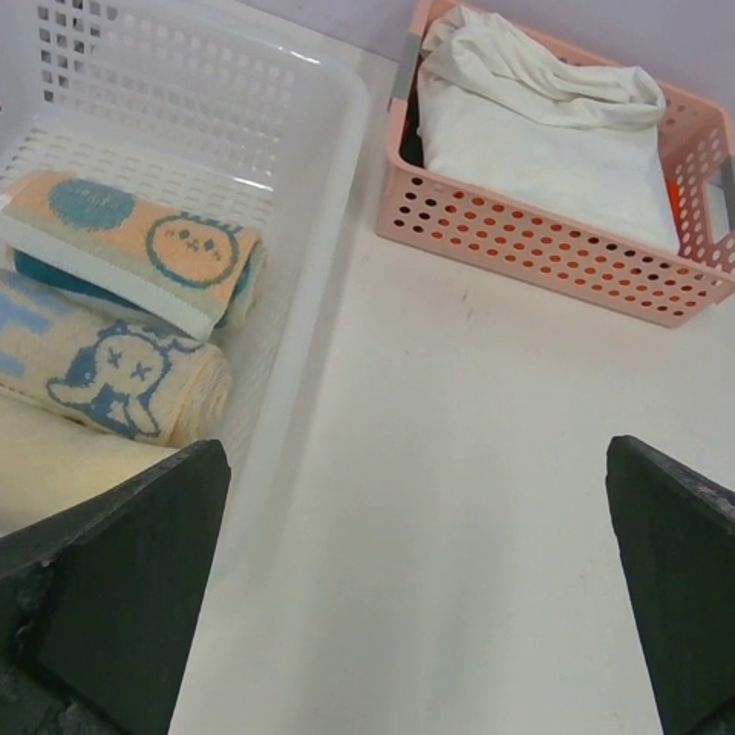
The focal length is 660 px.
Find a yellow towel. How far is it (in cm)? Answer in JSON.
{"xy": [123, 375], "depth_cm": 32.5}
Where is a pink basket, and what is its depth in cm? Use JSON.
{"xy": [443, 215], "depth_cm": 47.4}
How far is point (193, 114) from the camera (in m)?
0.46
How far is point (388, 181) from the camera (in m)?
0.46
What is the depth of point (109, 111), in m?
0.46
